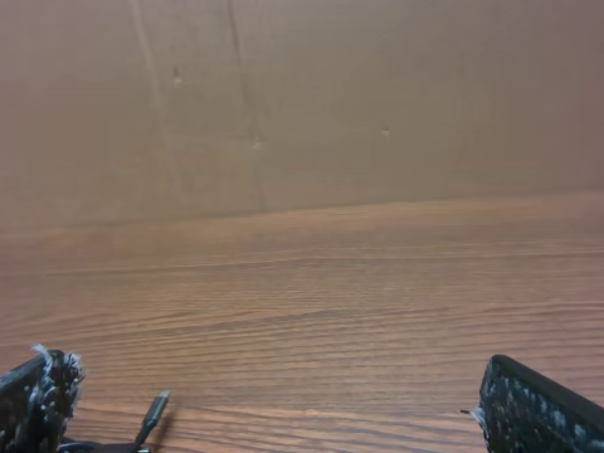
How far away from the viewer does the spot at pixel (24, 151) sit?
Depth: 67.7cm.
Say the depth of the spot at pixel (93, 87).
Estimated at 61.5cm.
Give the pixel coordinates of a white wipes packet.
I'd need a view that shows the white wipes packet, and this one doesn't.
For this image, determine the depth of the creased cardboard-like wall at (262, 102).
Depth: 59.3cm.
